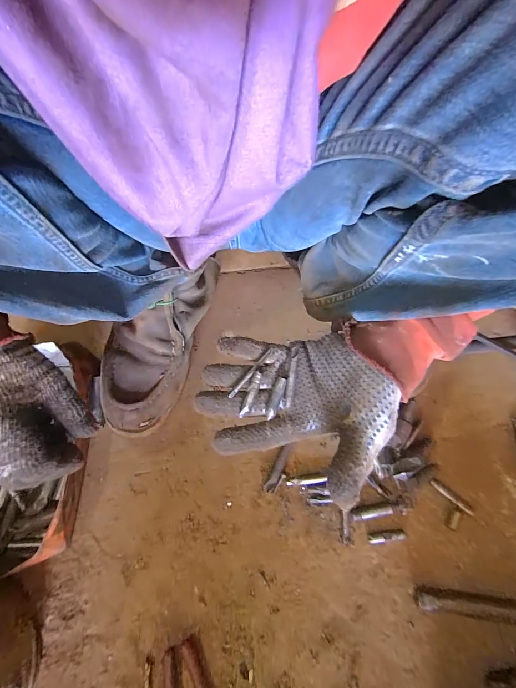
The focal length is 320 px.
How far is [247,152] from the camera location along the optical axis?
15.6 cm

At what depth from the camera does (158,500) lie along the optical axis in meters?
0.399

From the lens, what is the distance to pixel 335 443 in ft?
1.374

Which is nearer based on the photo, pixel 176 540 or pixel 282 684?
pixel 282 684

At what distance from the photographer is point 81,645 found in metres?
0.334

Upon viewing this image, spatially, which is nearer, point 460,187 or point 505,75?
point 505,75

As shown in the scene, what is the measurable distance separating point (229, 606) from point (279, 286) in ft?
1.349

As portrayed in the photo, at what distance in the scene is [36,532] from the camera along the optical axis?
37.4 cm

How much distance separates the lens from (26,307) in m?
0.227

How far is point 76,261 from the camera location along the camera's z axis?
0.803ft

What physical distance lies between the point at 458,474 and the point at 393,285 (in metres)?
0.272

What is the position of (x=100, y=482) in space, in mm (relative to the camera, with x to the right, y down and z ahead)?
(-202, 178, 411)

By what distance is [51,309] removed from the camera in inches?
9.59

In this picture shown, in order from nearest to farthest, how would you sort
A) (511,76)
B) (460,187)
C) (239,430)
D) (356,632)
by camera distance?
(511,76), (460,187), (239,430), (356,632)

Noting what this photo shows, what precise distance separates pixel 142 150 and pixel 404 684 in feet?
1.628

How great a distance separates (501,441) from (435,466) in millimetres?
92

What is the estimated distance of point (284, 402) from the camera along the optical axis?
11.73 inches

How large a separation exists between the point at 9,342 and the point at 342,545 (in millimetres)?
396

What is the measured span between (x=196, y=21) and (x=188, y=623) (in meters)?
0.467

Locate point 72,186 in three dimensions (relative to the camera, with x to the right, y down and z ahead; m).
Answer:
(-0.122, -0.104, 0.212)

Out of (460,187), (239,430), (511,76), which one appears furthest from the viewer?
(239,430)

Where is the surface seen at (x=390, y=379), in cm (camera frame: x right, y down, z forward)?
(10.8, 2.9, 26.2)

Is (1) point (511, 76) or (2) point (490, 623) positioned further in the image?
(2) point (490, 623)
